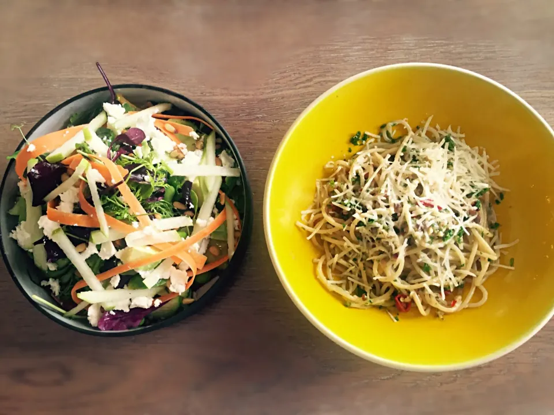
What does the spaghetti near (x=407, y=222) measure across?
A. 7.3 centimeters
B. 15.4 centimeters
B.

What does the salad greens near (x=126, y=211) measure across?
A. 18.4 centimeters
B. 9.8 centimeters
A.

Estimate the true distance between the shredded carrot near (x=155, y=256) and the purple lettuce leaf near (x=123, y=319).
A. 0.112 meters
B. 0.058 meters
B.

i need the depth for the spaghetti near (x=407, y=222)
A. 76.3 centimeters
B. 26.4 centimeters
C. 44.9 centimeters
C.

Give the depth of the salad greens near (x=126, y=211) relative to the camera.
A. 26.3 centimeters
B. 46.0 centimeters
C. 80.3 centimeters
B.

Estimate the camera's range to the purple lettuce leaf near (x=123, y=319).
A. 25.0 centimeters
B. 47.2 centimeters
B.

